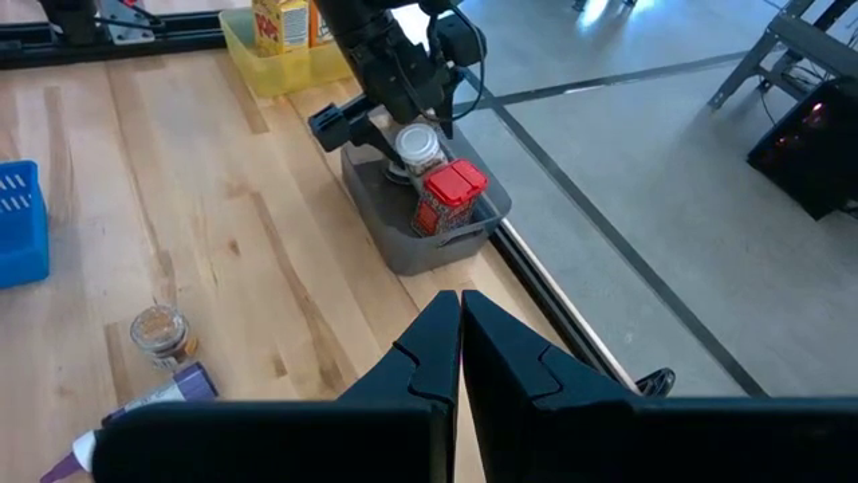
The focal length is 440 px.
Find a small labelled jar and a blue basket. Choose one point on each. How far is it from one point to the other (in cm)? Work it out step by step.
Small labelled jar: at (162, 337), depth ~ 34.4 cm
Blue basket: at (24, 266), depth ~ 37.6 cm
Offset across the image ~ 15.0 cm
Depth offset = 37.6 - 34.4 = 3.2 cm
Distance = sqrt(offset across the image**2 + depth offset**2) = sqrt(15.0**2 + 3.2**2) = 15.3 cm
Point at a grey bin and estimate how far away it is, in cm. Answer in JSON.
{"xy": [404, 248], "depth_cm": 44.1}
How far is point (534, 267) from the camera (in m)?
0.513
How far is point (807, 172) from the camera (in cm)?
214.2
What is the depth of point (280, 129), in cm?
58.4
